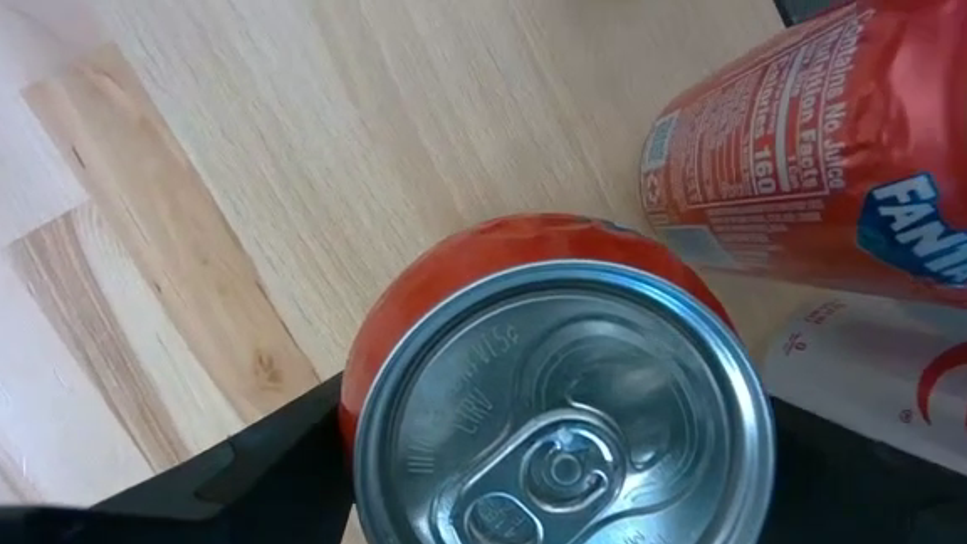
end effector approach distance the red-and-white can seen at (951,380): 0.5in
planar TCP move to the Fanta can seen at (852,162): right 1.9in and up 1.9in
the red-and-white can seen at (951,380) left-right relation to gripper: right
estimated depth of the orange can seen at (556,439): 3.1in
